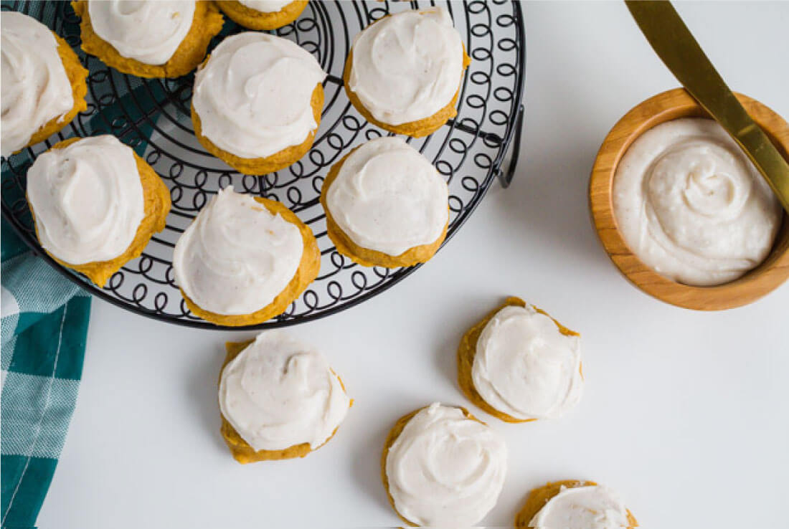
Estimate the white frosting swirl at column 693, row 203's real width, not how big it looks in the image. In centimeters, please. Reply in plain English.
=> Probably around 8.3 cm.
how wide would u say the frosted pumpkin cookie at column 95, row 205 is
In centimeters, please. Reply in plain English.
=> Around 6.1 cm, I'd say.
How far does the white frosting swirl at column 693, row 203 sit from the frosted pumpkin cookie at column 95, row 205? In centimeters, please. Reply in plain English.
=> ~27.8 cm
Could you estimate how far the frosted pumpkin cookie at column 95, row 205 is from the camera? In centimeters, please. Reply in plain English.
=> Its depth is about 40.6 cm.
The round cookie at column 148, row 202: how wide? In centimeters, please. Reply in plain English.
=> 6.3 cm, roughly.
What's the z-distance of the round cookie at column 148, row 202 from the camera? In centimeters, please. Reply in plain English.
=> It's roughly 42.0 cm from the lens.
